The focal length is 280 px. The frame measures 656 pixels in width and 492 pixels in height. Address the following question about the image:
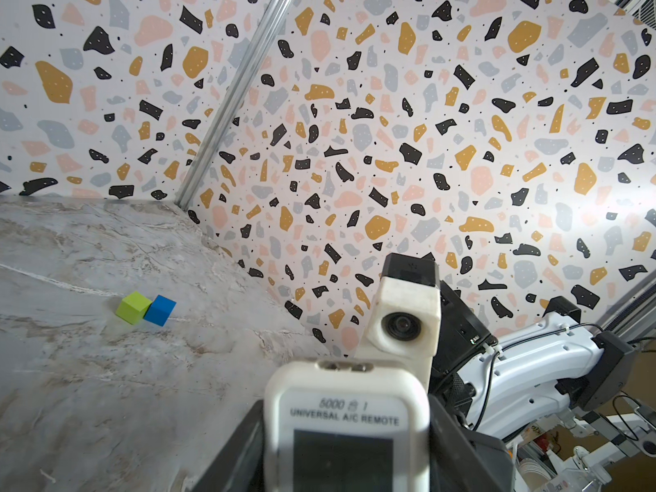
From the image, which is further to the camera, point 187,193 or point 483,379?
point 187,193

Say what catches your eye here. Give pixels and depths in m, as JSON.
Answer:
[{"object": "remote control", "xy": [347, 417], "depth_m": 0.077}]

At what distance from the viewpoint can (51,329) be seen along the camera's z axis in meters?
0.365

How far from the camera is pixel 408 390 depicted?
0.076 m

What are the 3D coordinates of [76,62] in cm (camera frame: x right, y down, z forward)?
(-39.9, -27.2, 47.6)

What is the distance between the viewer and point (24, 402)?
296 mm

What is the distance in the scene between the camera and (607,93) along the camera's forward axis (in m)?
0.565

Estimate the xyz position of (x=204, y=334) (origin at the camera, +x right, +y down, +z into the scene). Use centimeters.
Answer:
(-22.0, 14.9, 50.1)

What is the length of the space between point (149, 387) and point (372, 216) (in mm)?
550

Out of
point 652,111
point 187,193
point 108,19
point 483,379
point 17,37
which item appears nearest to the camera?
point 483,379

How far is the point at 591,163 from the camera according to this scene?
58.1cm

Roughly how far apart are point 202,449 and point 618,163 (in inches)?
35.78

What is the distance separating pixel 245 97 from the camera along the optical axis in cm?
75.9

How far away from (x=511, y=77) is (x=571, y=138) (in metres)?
0.181

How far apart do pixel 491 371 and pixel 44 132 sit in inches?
29.35

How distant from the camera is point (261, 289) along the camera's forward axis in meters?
0.722

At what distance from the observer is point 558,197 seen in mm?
604

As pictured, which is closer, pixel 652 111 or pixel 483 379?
pixel 483 379
